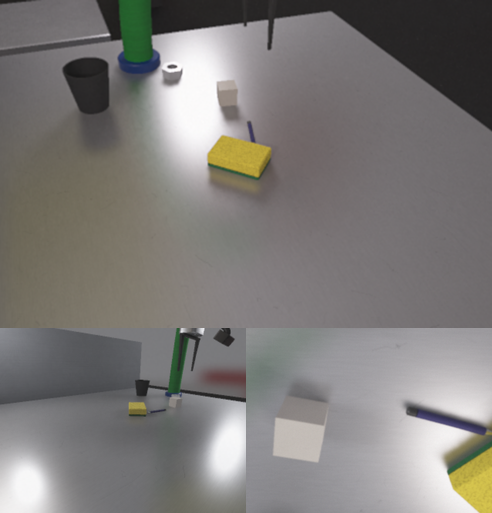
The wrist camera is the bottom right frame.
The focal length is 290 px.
Prompt: Tell me the distance from the camera to the block seen at column 300, row 428.
1. 8cm
2. 35cm
3. 13cm
4. 22cm
Response: 4.

Prompt: At what distance from the camera does the pen seen at column 448, row 421 appear?
1. 48cm
2. 25cm
3. 13cm
4. 92cm
Response: 2.

Prompt: Say the depth of point column 299, row 332.
1. 43cm
2. 21cm
3. 30cm
Response: 2.

Prompt: What is the depth value of point column 438, row 385?
1. 24cm
2. 48cm
Response: 1.

